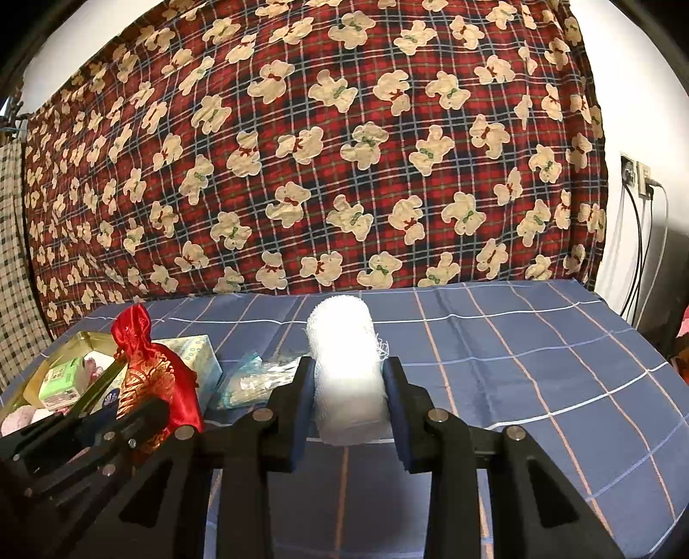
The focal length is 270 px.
- I want to know how far the spot at (432, 214) is from the upright gauze roll at (344, 357). [cm] Round it.
= 34
- I want to know how far the spot at (544, 284) is from the spot at (132, 204). [cm] Round it.
= 79
- I want to know how far the spot at (199, 318) is from the spot at (364, 375). [cm] Round it.
= 38
- I want to know how far the spot at (243, 109) is from the spot at (296, 297). [cm] Round it.
= 32
